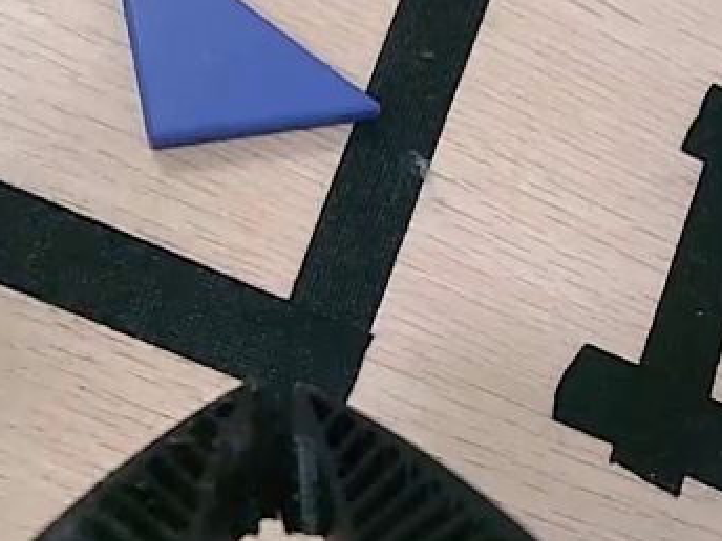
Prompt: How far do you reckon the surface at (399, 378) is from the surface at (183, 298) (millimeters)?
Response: 48 mm

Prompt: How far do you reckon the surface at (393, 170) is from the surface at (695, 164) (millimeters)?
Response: 72 mm

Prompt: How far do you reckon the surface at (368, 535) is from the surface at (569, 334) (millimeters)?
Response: 115 mm

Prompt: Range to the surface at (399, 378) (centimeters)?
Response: 19.9 cm

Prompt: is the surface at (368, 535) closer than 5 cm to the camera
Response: no

